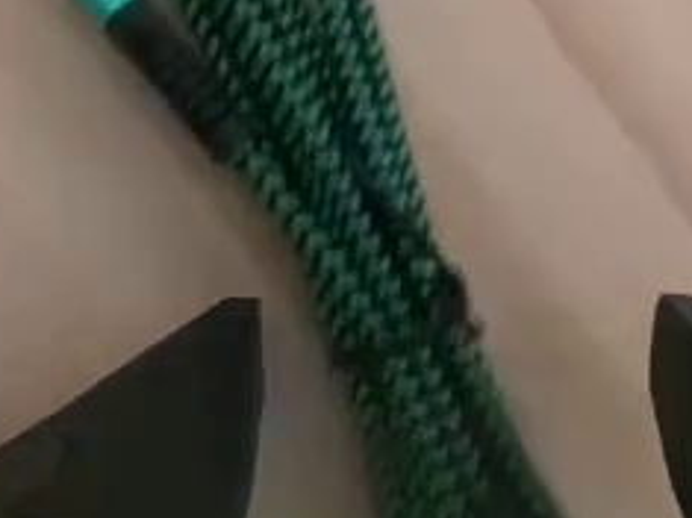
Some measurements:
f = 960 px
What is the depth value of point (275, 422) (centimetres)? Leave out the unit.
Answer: 11.1
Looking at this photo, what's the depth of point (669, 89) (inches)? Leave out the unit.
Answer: 5.0
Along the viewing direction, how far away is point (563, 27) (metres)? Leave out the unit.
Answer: 0.125
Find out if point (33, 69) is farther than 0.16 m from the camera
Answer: Nope.
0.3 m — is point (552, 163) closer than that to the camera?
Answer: Yep.
